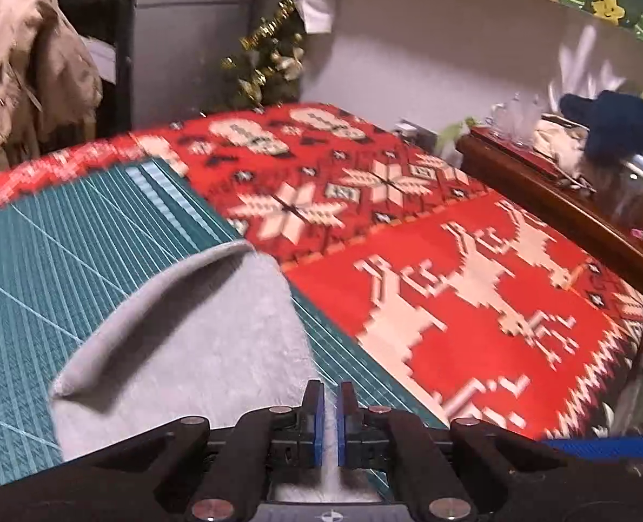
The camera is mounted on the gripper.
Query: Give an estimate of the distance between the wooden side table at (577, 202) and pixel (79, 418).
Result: Measured point to point, the wooden side table at (577, 202) and pixel (79, 418) are 675 mm apart.
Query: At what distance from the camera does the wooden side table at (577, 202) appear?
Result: Relative to the camera, the wooden side table at (577, 202) sits at a depth of 551 mm.
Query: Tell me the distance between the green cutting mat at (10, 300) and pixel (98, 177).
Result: The real-world distance between the green cutting mat at (10, 300) and pixel (98, 177) is approximately 175 mm.
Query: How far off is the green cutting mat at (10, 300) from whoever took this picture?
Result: The z-distance from the camera to the green cutting mat at (10, 300) is 213 mm.
